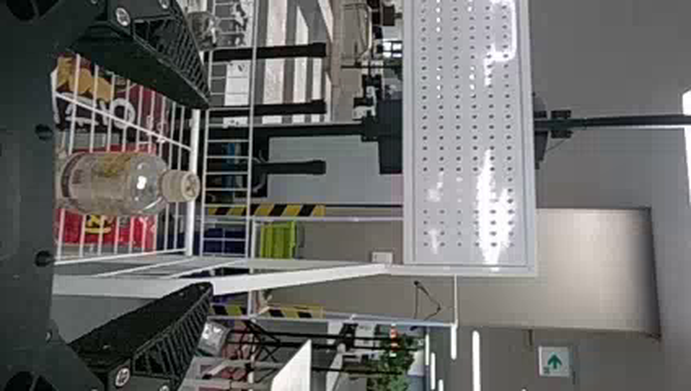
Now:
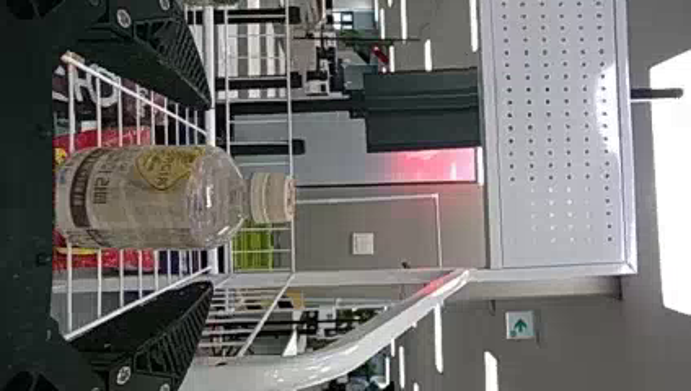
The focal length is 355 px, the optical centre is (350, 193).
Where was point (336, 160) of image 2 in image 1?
[361, 181]
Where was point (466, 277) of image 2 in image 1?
[380, 269]
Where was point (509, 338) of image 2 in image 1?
[542, 374]
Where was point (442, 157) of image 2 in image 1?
hidden
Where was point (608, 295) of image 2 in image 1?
[647, 335]
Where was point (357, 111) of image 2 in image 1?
[368, 135]
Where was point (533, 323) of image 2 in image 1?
[569, 361]
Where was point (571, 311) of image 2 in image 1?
[608, 350]
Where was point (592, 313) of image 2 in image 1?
[630, 353]
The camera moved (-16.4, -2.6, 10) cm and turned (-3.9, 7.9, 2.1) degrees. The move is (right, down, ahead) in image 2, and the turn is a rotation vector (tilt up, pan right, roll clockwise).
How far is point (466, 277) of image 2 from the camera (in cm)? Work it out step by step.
Same point in image 1: (380, 269)
Lens distortion: small
With the camera's turn undone = (380, 269) rotated by (3.9, -7.9, -2.1) degrees = (333, 244)
Disparity in x = 333 - 466 = -133 px
Pixels from centre = 333 - 350 = -17 px
Depth = (focal length * move right - pixels from centre * move ahead) / disparity = (355 * (-16.4) - (-17) * 10) / (-133) = (-5822 - (-170)) / (-133) = -5652 / (-133) = 42.5 cm
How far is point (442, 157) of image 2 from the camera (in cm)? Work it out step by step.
Same point in image 1: hidden, so can't triangulate
Depth ~ 208.9 cm
